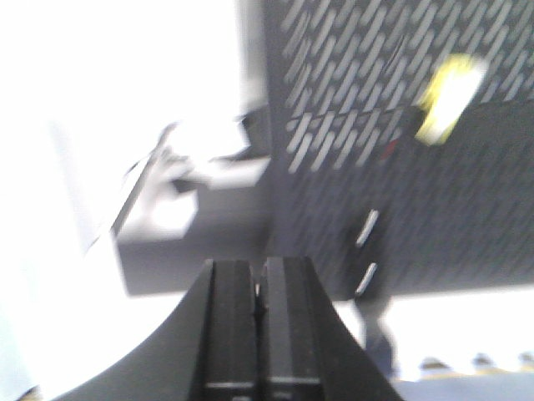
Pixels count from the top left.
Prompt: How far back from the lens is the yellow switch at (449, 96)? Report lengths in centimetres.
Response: Looks like 27.9 cm.

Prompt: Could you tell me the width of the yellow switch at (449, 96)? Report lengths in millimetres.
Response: Looks like 31 mm.

